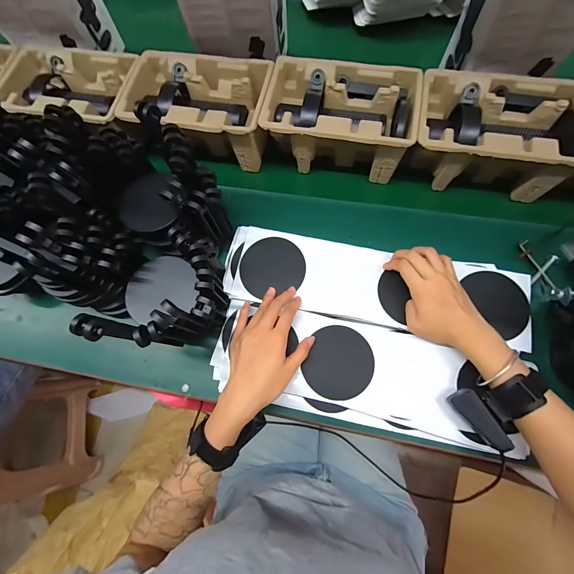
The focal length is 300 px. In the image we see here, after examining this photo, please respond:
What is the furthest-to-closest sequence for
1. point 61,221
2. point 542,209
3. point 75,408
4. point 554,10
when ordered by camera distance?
point 75,408
point 542,209
point 554,10
point 61,221

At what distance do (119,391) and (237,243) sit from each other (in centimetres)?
98.7

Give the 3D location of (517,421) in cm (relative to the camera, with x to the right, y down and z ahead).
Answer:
(25.3, 14.8, 33.4)

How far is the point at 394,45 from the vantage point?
0.66 m

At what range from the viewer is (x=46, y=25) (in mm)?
546

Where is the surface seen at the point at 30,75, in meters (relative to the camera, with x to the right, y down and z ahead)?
(-0.443, -0.366, 0.526)

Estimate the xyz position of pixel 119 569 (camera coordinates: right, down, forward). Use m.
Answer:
(-0.155, 0.261, 0.281)

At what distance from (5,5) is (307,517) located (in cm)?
91.2

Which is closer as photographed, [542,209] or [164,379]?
[164,379]

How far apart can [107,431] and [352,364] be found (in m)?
1.10

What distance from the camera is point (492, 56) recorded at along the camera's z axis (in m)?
0.46

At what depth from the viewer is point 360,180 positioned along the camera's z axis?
0.55 meters

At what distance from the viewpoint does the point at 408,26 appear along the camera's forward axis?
0.64m

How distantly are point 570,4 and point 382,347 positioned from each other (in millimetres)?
517

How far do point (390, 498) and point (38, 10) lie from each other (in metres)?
1.02

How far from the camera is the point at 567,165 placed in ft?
1.30

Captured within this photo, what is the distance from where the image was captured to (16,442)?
40.96 inches

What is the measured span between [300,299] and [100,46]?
0.65m

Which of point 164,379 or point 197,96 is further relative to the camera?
point 197,96

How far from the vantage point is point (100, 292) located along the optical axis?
0.43 meters

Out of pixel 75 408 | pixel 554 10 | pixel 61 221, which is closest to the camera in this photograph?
pixel 61 221

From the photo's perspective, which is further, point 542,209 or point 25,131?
point 542,209

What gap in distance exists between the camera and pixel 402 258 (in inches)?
15.64
